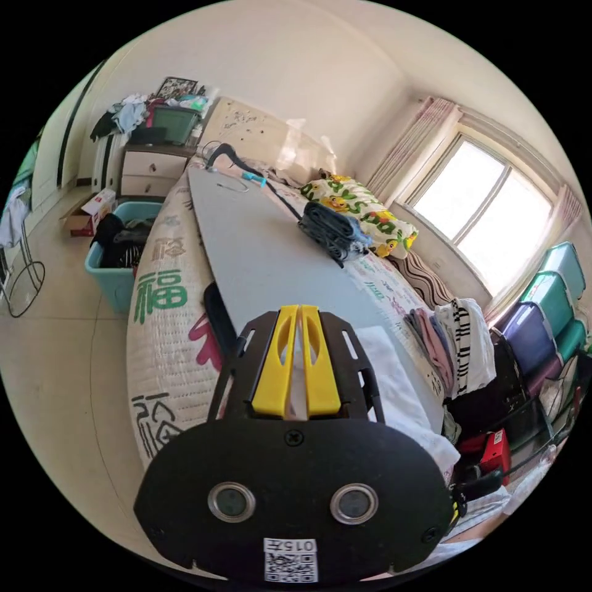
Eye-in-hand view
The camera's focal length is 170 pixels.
Operator: How far from the camera would you say the point at (x=305, y=169) is?
Robot: 215.1 centimetres.
Operator: camera to the point at (x=274, y=179) distance pls
Robot: 165.0 centimetres.
Operator: How much larger is the depth of the point at (x=441, y=262) than that of the point at (x=342, y=219)?
Robot: 97.9 centimetres.
Operator: Is the point at (x=411, y=427) located more distant from the camera compared to the point at (x=343, y=273)?
Robot: No.
Operator: What depth does the camera see the point at (x=223, y=157) at?
Robot: 112.9 centimetres.
Operator: What is the direct line distance between the point at (x=343, y=273) and the point at (x=342, y=219)?
Robot: 24.9 centimetres.
